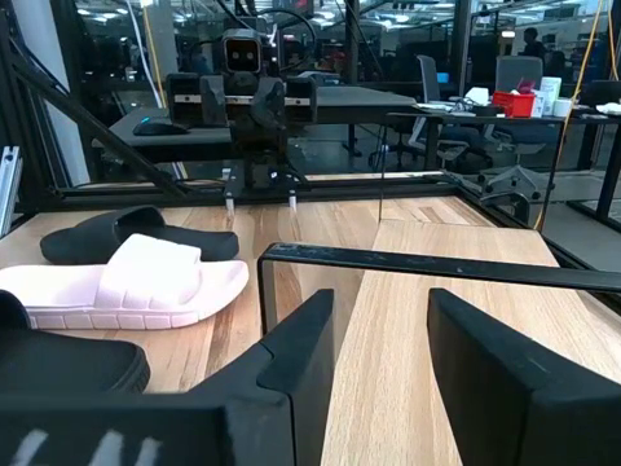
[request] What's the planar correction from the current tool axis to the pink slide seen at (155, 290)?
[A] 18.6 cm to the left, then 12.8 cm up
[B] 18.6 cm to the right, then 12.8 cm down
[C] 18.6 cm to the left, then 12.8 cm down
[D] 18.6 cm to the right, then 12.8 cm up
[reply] [C]
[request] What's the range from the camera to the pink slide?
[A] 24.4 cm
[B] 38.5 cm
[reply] [B]
